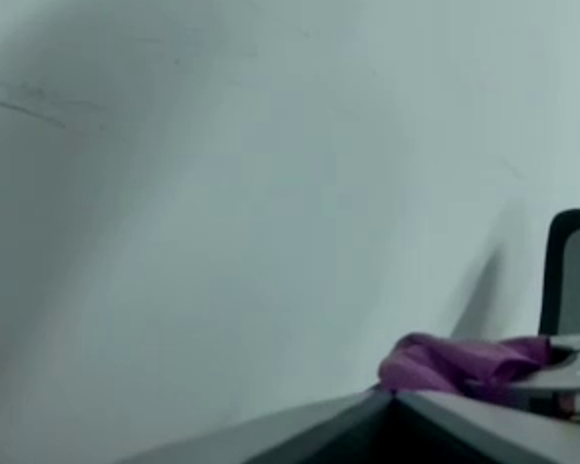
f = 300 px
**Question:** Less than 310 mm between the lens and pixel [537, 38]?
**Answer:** No

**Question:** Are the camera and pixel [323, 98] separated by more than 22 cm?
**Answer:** Yes

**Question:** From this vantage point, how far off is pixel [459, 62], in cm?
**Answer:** ~47.7 cm

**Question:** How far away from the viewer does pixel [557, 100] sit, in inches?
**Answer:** ~23.2 in

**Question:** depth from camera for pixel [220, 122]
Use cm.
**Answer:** ~38.2 cm

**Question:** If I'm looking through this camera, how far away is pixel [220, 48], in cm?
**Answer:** ~36.6 cm

